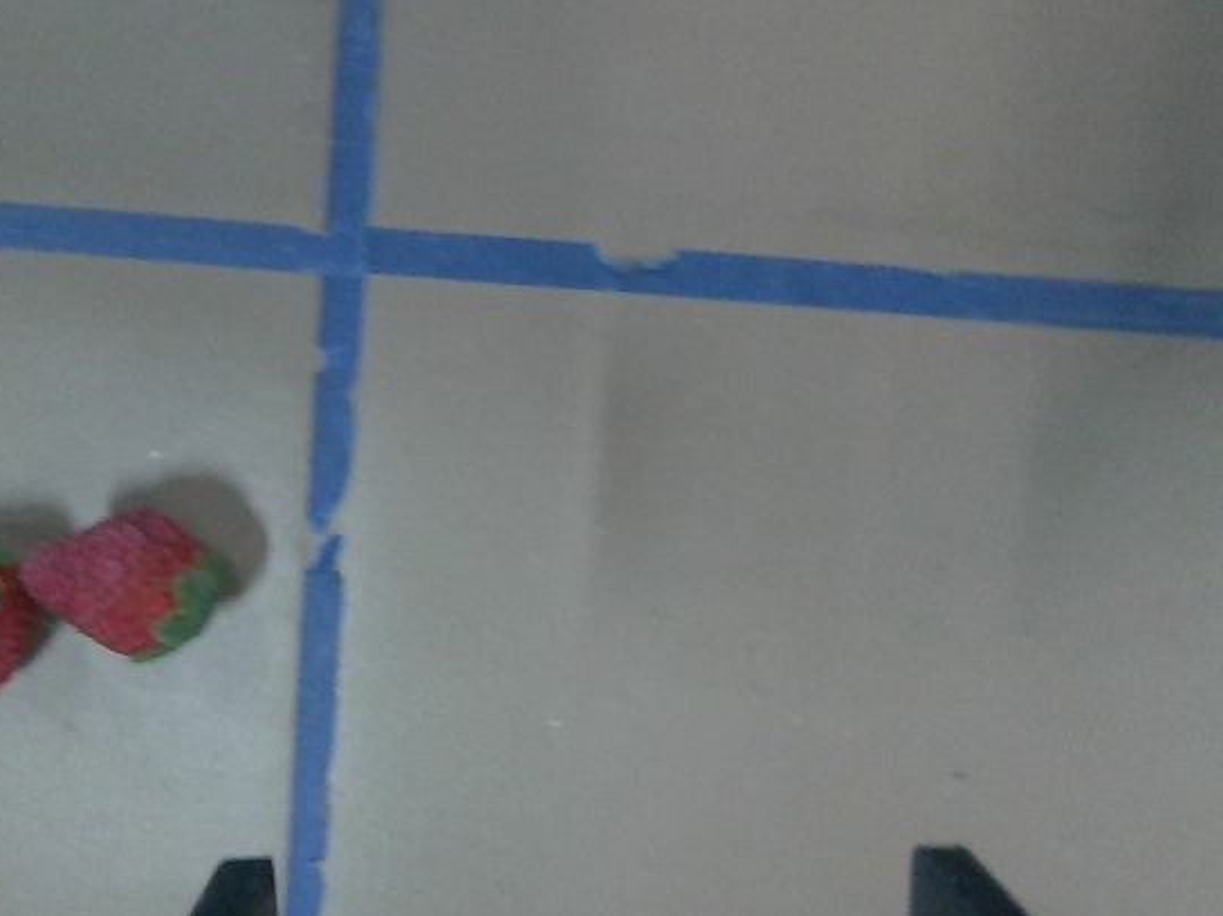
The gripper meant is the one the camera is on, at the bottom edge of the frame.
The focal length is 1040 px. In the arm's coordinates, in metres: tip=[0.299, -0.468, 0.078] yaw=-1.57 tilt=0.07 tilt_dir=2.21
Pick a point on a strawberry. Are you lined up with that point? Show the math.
Strawberry: pixel (133, 582)
Going straight down, the gripper lands at: (585, 700)
Error right in the picture ≈ -0.092 m
Error up in the picture ≈ 0.035 m
Picture right, in the arm's axes = (cos(yaw), sin(yaw)) = (cos(-1.57), sin(-1.57)) = (0.001, -1.000)
Picture up, in the arm's axes = (-sin(yaw), cos(yaw)) = (1.000, 0.001)
Move = error right · picture right + error up · picture up = -0.092 · (0.001, -1.000) + 0.035 · (1.000, 0.001) = (0.035, 0.092) m
Goal = tip + move = (0.299, -0.468) + (0.035, 0.092) = (0.334, -0.376) m
Length of the move = √(0.035² + 0.092²) = 0.098 m
Lined up (within 0.02 m)? 0.098 ≥ 0.02, so no
